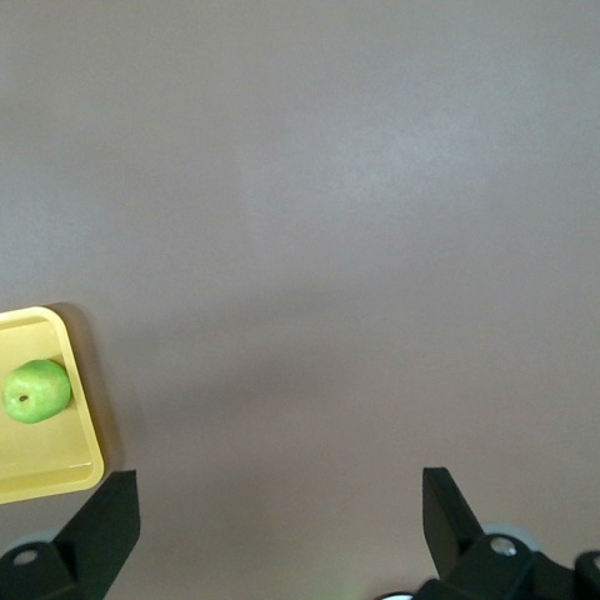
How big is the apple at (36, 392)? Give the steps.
Physical size ≈ 7.4 cm
Endpoints: (22, 365), (48, 416)
Apparent size = √((48 - 22)² + (416 - 365)²) = 57 px
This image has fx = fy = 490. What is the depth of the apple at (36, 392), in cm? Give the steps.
Depth = focal length · physical size / apparent size = 490 · 7.4 / 57 = 63.6 cm
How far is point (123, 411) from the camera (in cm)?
68.4
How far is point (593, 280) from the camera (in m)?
0.626
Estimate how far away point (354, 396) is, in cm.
66.6
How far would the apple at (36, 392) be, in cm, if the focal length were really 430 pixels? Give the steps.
Depth = focal length · physical size / apparent size = 430 · 7.4 / 57 = 55.8 cm
